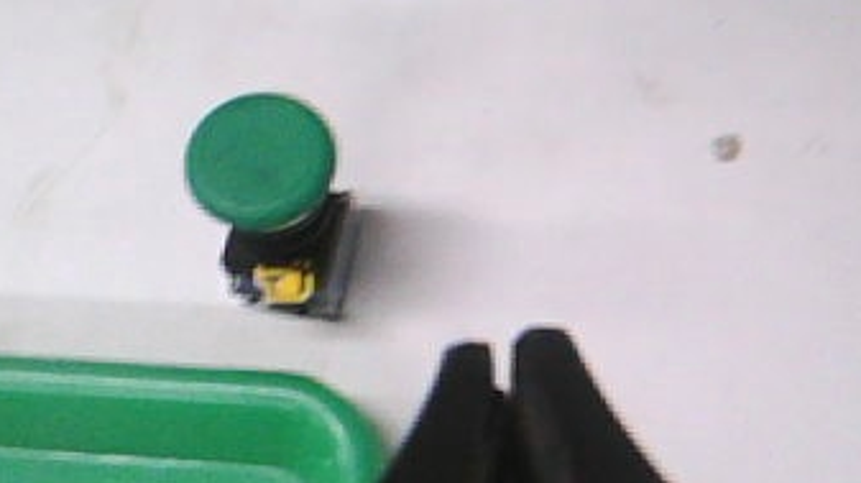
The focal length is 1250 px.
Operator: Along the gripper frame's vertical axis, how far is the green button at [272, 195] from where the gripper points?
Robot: down by 6.3 centimeters
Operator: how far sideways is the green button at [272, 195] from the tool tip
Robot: left by 5.9 centimeters
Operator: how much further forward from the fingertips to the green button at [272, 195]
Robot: 18.3 centimeters
